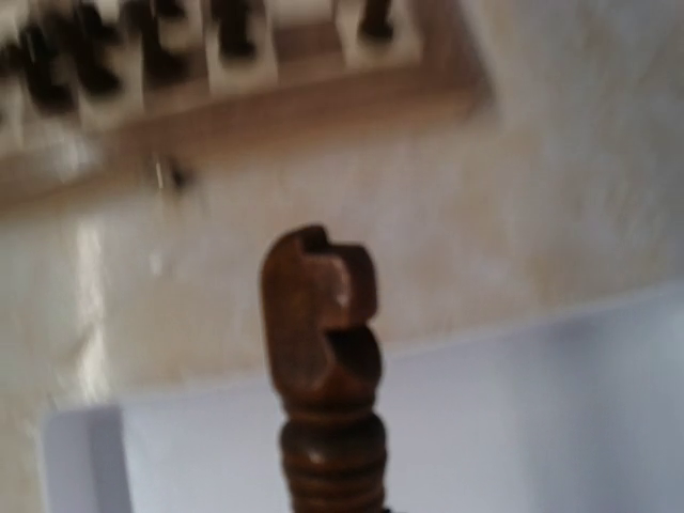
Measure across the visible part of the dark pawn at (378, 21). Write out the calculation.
True span ≈ 1.2 cm
Edges: (361, 21), (389, 21)
Apparent span = 389 - 361 = 28 px
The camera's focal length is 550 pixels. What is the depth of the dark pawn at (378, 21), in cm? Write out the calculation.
Depth = focal length · true span / apparent span = 550 · 1.2 / 28 = 23.6 cm
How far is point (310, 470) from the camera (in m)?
0.08
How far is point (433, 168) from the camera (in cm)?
24.4
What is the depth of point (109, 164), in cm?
22.2
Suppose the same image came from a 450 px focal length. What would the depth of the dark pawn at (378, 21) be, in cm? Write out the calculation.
Depth = focal length · true span / apparent span = 450 · 1.2 / 28 = 19.3 cm
